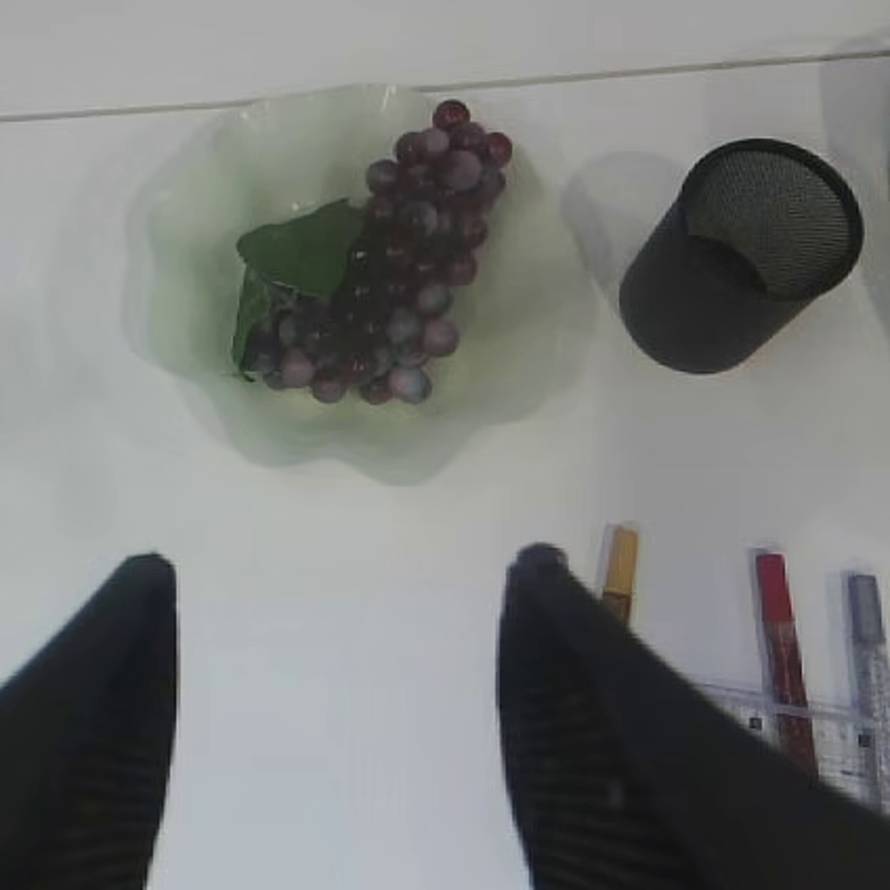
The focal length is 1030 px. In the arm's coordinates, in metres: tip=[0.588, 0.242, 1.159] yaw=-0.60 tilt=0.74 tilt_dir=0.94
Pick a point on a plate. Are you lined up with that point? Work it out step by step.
Plate: at (171, 280)
Going straight down, the gripper lands at: (301, 722)
Offset right in the image ~ -0.070 m
Offset up in the image ~ 0.207 m
Image right, in the arm's axes = (cos(yaw), sin(yaw)) = (cos(-0.60), sin(-0.60)) = (0.825, -0.565)
Image up, in the arm's axes = (-sin(yaw), cos(yaw)) = (0.565, 0.825)
Move = offset right * image right + offset up * image up = -0.070 * (0.825, -0.565) + 0.207 * (0.565, 0.825) = (0.059, 0.210) m
Goal = tip + move = (0.588, 0.242) + (0.059, 0.210) = (0.647, 0.452) m
Distance to move = sqrt(0.059**2 + 0.210**2) = 0.218 m
Lined up (within 0.02 m)? 0.218 >= 0.02, so no
